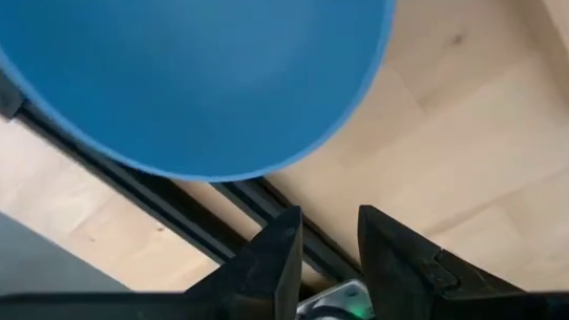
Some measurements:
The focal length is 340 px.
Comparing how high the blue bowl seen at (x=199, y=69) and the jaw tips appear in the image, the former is higher.
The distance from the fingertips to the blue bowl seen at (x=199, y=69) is 0.110 m.
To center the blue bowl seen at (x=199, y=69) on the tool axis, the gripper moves 0.064 m left and 0.041 m up.
